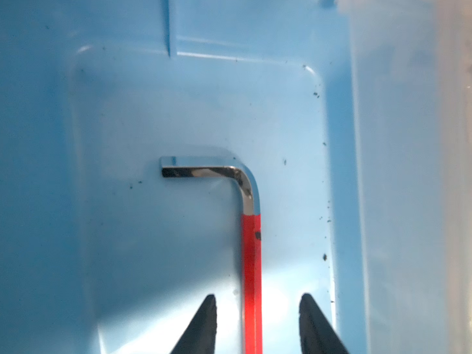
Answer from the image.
**Question:** How long is a straight line from the fingertips to the red-sleeved hex key located at x=251, y=273? Reply in plain English.
**Answer:** I estimate 0.029 m.

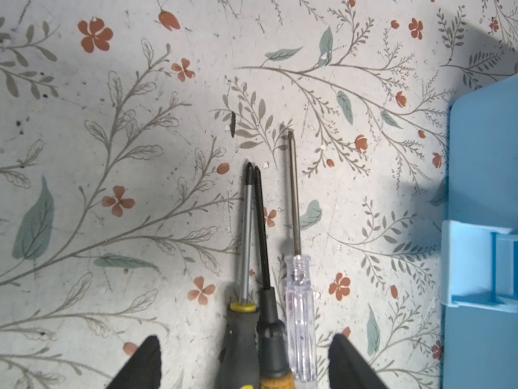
**Question:** How long is a straight line from the fingertips to the light-blue box located at x=503, y=199? Reply in plain English.
**Answer:** I estimate 0.202 m.

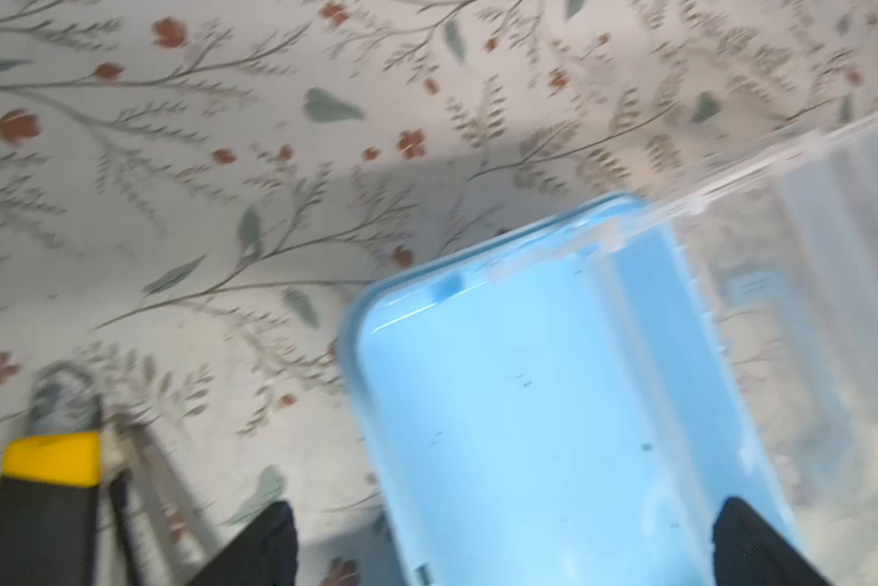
**Question:** How long is a straight line from the fingertips to the yellow-black knife located at x=47, y=492? Reply in plain English.
**Answer:** I estimate 0.194 m.

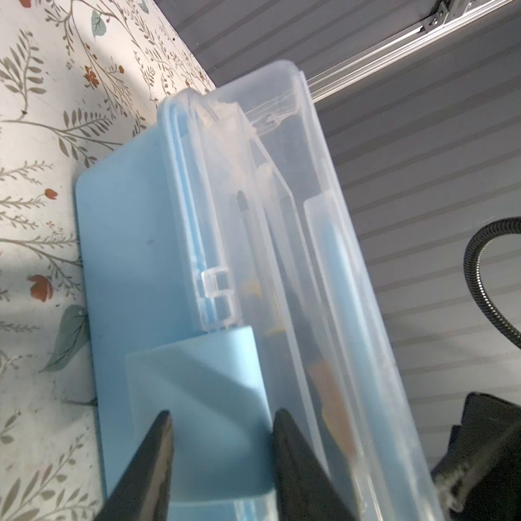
**Question:** How long is a straight line from the fingertips to the light-blue latch located at x=211, y=374? Reply in plain English.
**Answer:** I estimate 0.017 m.

